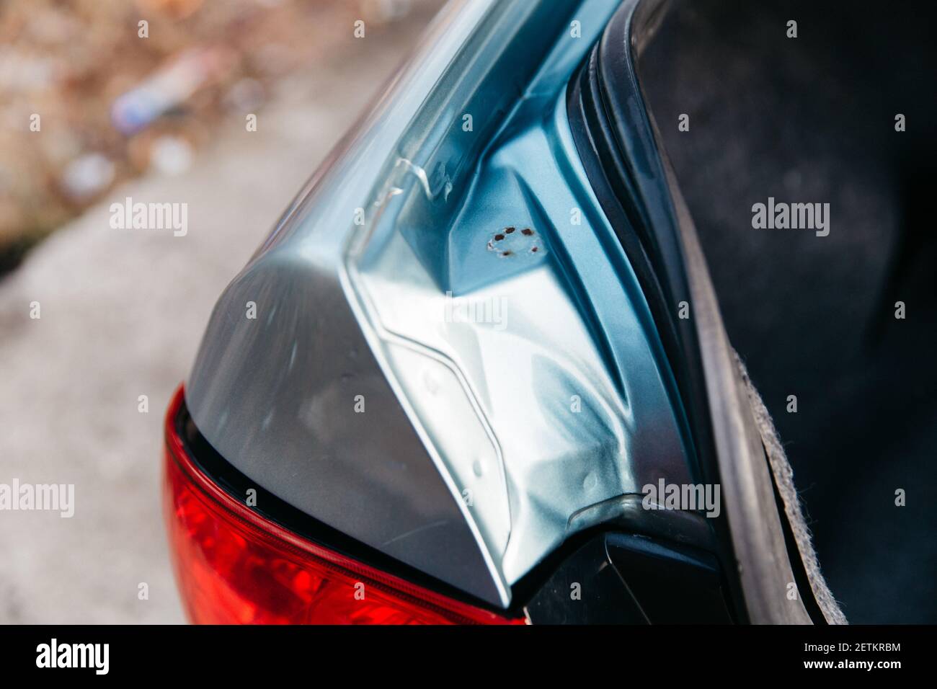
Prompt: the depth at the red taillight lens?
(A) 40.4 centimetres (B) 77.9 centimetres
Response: (B) 77.9 centimetres

